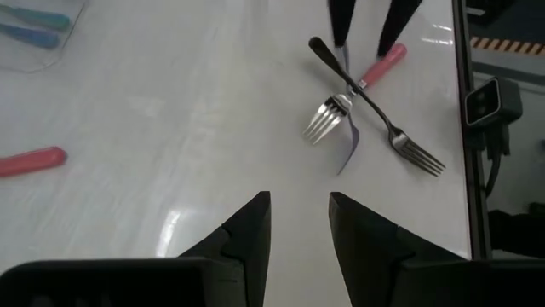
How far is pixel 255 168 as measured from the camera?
0.304m

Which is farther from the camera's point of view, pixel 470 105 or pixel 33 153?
pixel 470 105

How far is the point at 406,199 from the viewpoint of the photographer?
1.038 feet

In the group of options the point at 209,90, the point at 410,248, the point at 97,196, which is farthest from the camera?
the point at 209,90

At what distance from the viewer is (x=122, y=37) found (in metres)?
0.344

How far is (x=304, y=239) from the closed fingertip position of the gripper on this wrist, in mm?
185

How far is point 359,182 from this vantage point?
12.44 inches

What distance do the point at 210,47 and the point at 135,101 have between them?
0.385 ft

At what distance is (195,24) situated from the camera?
1.206ft

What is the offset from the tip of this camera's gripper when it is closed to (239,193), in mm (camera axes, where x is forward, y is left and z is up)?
(181, 47, -19)

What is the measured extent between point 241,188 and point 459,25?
1.450 ft

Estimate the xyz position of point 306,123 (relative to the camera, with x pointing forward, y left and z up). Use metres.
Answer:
(0.336, -0.039, 0.041)

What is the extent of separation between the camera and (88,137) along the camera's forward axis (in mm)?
290

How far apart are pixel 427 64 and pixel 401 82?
0.203ft

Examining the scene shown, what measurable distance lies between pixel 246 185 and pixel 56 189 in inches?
7.27

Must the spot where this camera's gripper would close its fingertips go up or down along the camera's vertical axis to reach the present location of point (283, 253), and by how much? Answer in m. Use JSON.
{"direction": "down", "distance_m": 0.077}

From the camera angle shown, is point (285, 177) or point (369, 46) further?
point (369, 46)

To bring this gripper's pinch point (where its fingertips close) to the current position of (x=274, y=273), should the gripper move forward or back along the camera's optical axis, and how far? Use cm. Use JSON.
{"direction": "forward", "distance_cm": 15.5}

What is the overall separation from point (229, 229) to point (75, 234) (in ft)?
0.837

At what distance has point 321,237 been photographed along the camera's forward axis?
285 mm

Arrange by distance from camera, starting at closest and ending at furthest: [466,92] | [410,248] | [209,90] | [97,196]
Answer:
[410,248], [97,196], [209,90], [466,92]

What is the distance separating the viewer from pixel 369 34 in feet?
1.349

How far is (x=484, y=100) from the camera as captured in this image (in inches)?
12.56

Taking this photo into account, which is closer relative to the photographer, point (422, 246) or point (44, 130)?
point (422, 246)

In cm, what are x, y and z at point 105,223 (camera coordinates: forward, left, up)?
(26.0, 16.2, -6.3)

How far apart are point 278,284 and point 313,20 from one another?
0.355 m

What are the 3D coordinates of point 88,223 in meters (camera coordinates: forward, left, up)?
(0.258, 0.176, -0.064)
